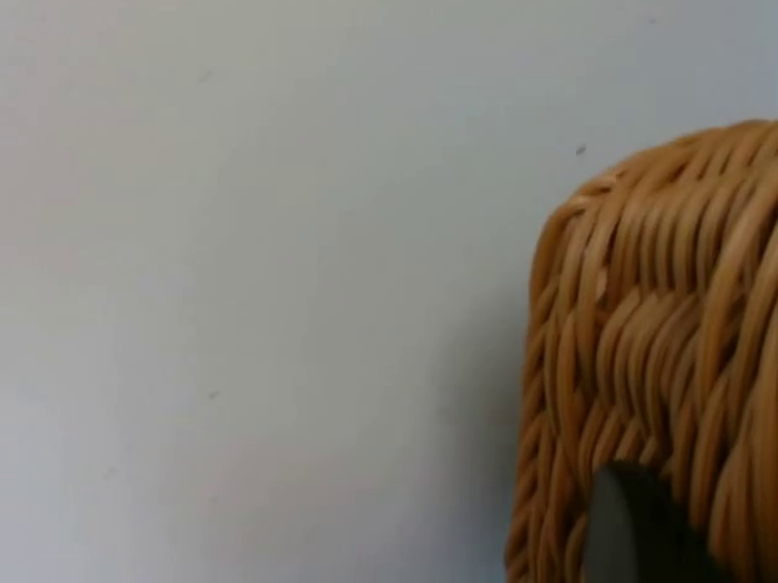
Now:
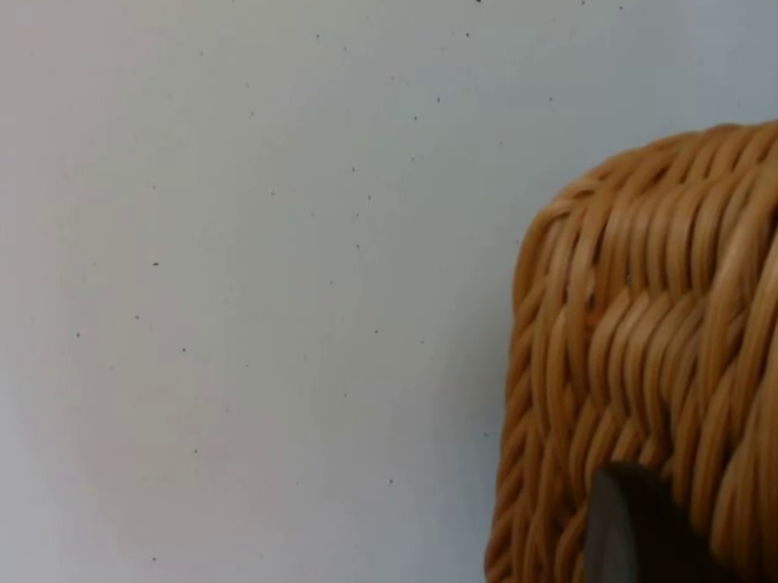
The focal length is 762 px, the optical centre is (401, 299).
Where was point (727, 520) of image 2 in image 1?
on the gripper
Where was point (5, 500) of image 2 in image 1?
out of view
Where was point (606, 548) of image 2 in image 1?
on the gripper
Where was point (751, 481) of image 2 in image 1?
on the gripper
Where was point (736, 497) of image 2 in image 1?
on the gripper
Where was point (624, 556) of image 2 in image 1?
on the gripper
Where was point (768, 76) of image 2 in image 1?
out of view
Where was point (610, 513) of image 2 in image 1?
on the gripper
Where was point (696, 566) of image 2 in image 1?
on the gripper
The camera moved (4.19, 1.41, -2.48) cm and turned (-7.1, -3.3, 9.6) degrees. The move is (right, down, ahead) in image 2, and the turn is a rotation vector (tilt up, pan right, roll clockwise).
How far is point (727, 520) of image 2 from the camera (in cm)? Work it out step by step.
Match in image 1: it moves with the camera, so can't triangulate
Estimated depth: about 10.1 cm
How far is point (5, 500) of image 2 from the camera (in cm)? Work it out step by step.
Match in image 1: out of view, so can't triangulate
Estimated depth: about 19.7 cm
